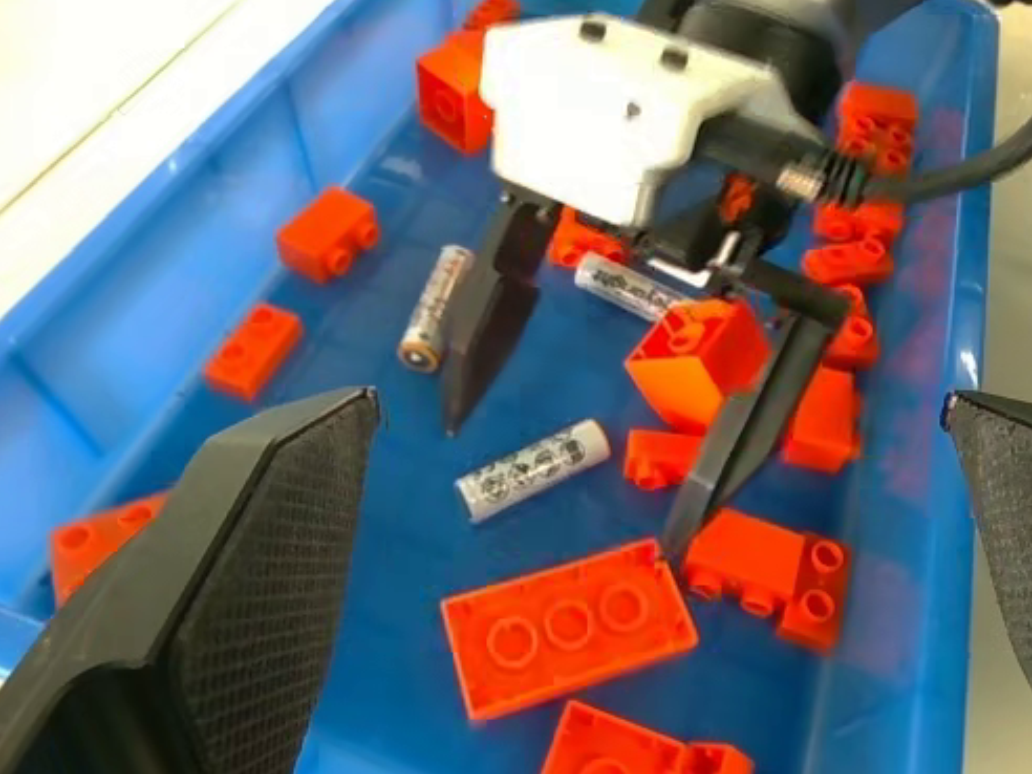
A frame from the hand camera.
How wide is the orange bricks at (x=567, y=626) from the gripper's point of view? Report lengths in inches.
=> roughly 1.2 inches
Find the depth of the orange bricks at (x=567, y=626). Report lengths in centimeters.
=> roughly 20.8 centimeters
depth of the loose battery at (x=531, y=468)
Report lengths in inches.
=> roughly 9.4 inches
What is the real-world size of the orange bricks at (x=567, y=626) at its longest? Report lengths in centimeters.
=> roughly 6.0 centimeters
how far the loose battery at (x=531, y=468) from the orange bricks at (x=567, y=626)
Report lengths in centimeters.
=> roughly 4.8 centimeters
